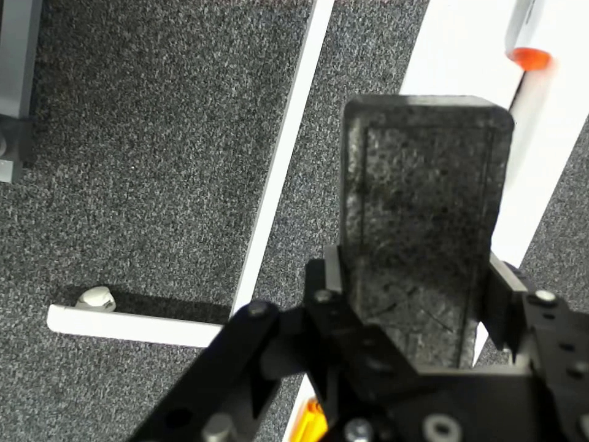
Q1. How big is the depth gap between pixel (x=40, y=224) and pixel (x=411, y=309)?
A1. 79.8 centimetres

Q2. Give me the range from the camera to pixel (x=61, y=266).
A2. 98.4 centimetres

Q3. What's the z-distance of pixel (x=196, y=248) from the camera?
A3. 102.8 centimetres

